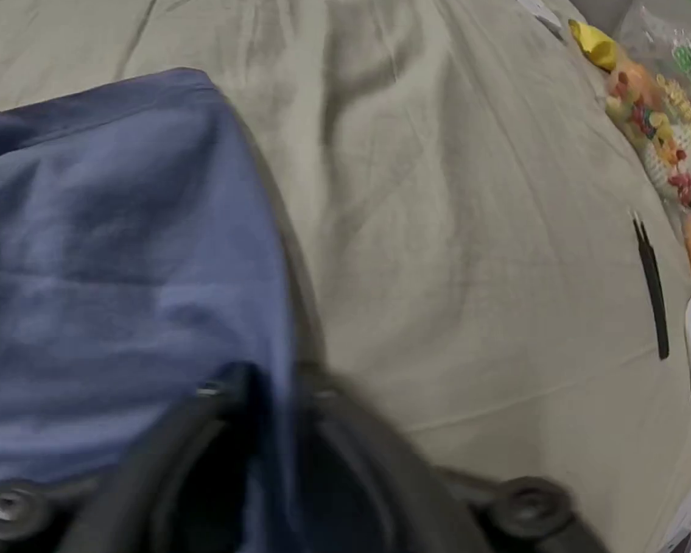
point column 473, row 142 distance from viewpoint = 176mm
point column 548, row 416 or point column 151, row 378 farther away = point column 548, row 416
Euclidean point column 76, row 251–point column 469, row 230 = 164mm
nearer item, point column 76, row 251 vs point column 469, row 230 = point column 76, row 251
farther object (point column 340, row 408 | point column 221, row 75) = point column 221, row 75
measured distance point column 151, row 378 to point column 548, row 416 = 168mm
